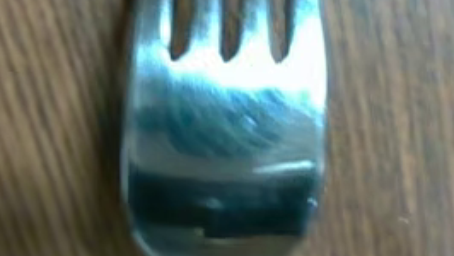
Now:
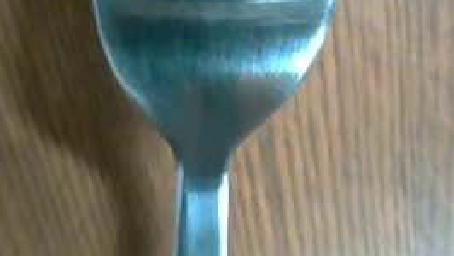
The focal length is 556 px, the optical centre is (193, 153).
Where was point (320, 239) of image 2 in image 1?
out of view
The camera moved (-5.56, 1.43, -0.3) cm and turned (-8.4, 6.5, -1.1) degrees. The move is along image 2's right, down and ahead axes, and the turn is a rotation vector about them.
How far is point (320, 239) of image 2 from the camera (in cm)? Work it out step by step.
In image 1: out of view, so can't triangulate
Depth ~ 10.6 cm
